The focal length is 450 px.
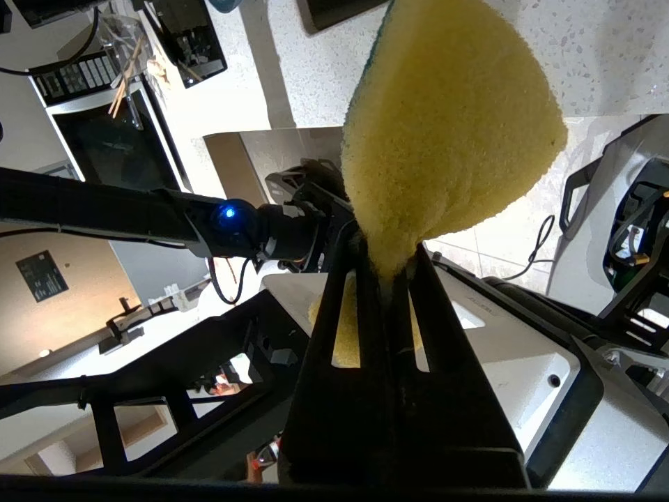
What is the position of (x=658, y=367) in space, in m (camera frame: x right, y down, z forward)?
(0.482, 0.174, 0.667)

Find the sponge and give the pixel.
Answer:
(451, 119)

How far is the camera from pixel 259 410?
0.28 m

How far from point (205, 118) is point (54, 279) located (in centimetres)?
267.4

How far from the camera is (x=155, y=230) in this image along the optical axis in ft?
1.85

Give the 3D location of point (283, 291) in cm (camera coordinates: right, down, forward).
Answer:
(-3.9, 3.0, 34.9)

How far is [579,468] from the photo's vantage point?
1.265 ft

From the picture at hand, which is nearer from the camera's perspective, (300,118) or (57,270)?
(300,118)

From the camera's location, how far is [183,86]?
3.340ft

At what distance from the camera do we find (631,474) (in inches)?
13.74

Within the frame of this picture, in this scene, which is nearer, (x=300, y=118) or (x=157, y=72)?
(x=300, y=118)

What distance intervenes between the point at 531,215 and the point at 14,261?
122.44 inches

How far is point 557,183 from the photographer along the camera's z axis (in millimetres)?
1309

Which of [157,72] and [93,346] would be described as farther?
[93,346]

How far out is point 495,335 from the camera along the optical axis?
1.301 ft

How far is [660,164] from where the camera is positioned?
2.660 ft

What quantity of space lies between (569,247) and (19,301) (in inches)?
129.88

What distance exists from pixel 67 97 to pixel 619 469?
142.1cm
